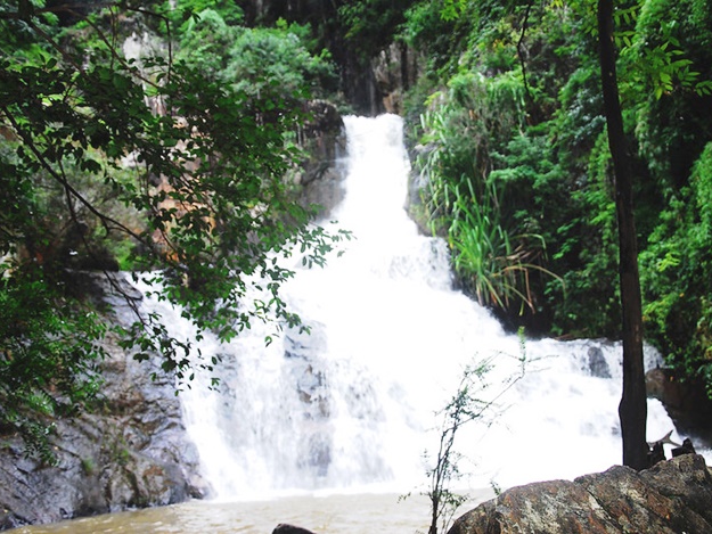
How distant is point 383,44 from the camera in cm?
1851

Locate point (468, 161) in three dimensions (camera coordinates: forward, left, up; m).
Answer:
(11.02, -2.11, 1.98)

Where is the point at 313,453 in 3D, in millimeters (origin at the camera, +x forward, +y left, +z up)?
(6881, 489, -2170)

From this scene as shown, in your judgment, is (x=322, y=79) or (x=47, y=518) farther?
(x=322, y=79)

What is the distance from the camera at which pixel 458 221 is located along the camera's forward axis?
35.0 ft

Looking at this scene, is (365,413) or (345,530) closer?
(345,530)

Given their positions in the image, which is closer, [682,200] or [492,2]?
[492,2]

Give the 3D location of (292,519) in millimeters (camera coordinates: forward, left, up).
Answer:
(4865, 523, -2077)

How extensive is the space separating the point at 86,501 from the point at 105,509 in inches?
7.5

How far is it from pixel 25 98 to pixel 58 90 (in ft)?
0.43

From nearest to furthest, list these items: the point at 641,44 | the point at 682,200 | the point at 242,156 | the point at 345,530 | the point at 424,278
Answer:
the point at 242,156 < the point at 345,530 < the point at 641,44 < the point at 682,200 < the point at 424,278

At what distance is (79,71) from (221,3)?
19494mm

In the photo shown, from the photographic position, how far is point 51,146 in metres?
2.57

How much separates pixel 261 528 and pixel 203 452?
2493 millimetres

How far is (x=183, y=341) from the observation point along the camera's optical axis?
28.5ft

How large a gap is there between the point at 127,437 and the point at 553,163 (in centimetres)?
829

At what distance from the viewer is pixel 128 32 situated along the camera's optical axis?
629 inches

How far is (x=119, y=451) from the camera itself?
6152 mm

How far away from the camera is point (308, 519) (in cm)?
482

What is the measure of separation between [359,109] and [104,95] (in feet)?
56.9

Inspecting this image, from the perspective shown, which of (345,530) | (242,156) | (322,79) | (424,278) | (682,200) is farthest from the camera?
(322,79)

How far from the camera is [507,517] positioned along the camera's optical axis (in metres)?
2.07

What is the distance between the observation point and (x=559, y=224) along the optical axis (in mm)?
10283
